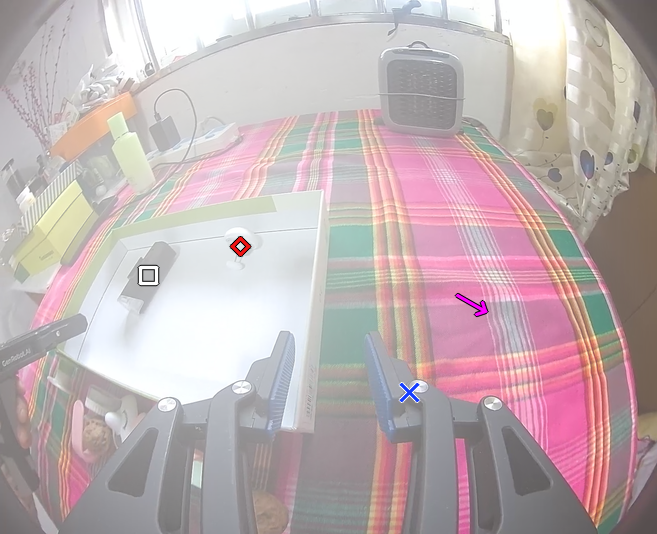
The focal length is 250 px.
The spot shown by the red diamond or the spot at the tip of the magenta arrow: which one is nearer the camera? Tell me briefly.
Pretty sure it's the spot at the tip of the magenta arrow.

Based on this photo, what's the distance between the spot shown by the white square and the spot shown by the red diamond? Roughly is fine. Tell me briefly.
It comes to 4 inches.

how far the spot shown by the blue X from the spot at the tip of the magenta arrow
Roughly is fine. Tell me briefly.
roughly 4 inches

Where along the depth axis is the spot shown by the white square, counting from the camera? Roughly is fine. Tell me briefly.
That's 7 inches.

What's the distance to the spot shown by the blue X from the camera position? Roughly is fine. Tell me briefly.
It's roughly 3 inches from the lens.

